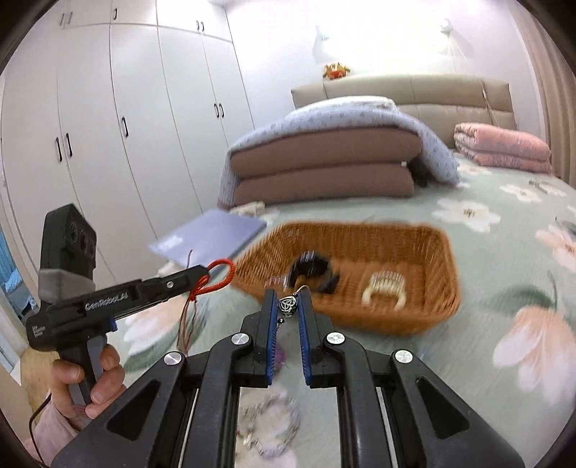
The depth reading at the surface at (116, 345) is 28 cm.
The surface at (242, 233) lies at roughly 53 cm from the camera.
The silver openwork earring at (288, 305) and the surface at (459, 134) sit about 157 cm from each other.
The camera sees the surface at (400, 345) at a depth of 20 cm.
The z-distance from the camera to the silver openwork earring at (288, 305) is 13 cm.
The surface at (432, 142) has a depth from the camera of 51 cm.
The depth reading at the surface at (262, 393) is 19 cm.
